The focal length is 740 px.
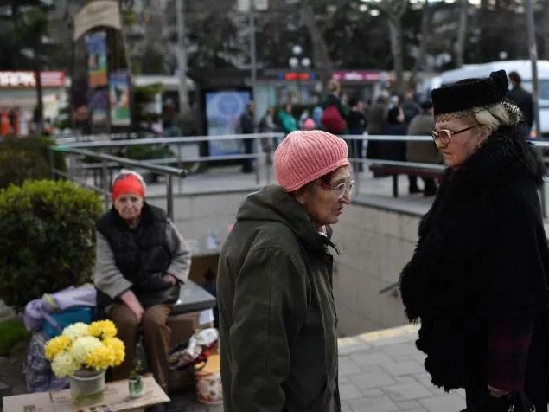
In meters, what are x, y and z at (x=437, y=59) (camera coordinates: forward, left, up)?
(57.50, -12.70, 11.45)

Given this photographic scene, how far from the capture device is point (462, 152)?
8.82ft

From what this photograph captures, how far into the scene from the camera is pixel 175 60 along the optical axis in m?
59.3

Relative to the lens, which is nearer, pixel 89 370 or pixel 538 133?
pixel 89 370

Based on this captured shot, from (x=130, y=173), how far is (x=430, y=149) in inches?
229

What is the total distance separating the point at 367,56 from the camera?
52.6m

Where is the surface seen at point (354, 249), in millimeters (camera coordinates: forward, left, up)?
(10573, -1154, -627)

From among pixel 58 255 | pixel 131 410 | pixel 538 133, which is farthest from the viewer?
pixel 538 133

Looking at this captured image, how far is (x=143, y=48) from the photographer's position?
56.9 metres

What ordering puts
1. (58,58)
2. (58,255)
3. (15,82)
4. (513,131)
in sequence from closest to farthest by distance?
(513,131)
(58,255)
(15,82)
(58,58)

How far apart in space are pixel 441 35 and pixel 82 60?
109 feet

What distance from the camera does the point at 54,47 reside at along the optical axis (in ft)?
125

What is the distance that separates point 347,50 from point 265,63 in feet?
19.5

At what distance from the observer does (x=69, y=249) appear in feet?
20.5

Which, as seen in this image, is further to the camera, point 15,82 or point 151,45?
point 151,45

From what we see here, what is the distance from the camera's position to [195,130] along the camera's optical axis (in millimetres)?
22782

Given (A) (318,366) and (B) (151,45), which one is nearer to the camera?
(A) (318,366)

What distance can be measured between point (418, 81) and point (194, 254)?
32.3 meters

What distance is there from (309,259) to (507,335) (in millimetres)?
769

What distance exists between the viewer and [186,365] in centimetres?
509

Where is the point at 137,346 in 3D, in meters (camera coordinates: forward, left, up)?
(5.26, 0.97, -1.00)

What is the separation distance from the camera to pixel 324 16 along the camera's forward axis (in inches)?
1651

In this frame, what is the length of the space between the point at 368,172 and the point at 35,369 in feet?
35.4
